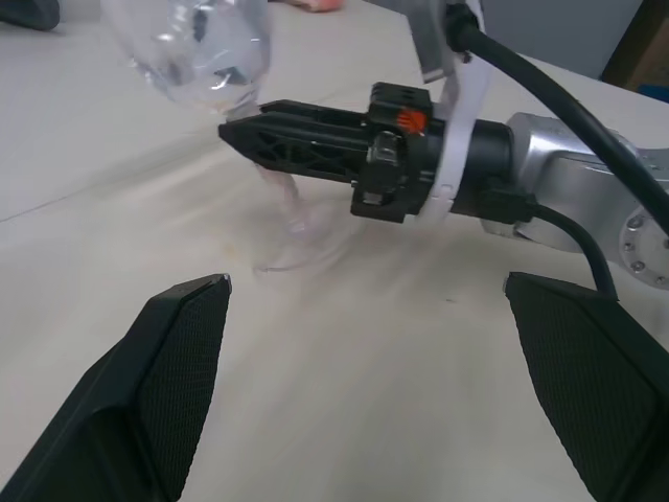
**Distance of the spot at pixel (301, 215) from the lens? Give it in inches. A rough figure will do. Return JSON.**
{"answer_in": 10}

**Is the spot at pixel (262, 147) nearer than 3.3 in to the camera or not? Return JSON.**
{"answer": false}

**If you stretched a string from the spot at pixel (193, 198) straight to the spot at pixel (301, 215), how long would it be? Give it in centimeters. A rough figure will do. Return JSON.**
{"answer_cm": 8}

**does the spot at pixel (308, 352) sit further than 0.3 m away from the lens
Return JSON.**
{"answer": false}

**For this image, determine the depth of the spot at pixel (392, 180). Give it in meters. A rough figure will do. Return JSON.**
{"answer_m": 0.18}

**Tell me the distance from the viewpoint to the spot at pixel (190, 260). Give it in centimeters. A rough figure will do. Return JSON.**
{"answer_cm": 23}

